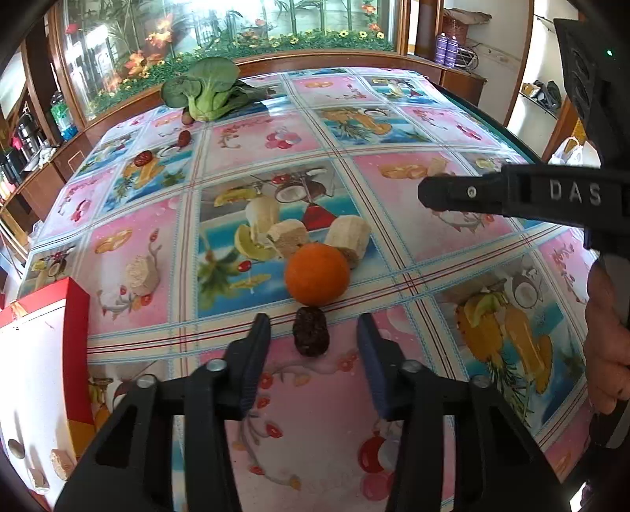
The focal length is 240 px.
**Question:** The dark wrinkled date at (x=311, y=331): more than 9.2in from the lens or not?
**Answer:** No.

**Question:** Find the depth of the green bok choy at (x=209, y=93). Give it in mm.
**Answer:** About 266mm.

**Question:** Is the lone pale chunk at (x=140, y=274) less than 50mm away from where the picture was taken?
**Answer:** No.

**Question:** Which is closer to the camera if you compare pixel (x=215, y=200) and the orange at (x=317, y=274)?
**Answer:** The orange at (x=317, y=274).

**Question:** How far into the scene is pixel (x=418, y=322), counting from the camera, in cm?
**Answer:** About 13.0cm.

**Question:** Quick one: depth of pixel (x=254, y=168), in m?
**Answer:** About 0.217m.

